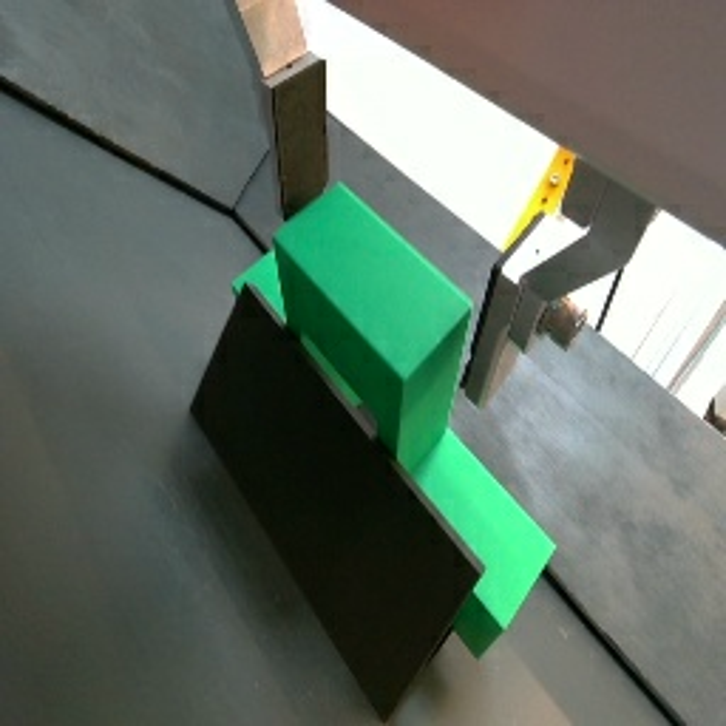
### Please tell me the depth of the point at x=548, y=458 as seen from the camera. Use mm. Number only.
371

### Which one's further back, the point at x=622, y=446 or the point at x=452, y=49?
point at x=622, y=446

### Can you tell me which is farther away, the point at x=687, y=548 or the point at x=285, y=239?
point at x=687, y=548

### At what distance from the camera does the point at x=134, y=32 appear? Use mm. Number only.
402

### what is distance of the point at x=205, y=177 to the camera
Use mm. Number only.
473

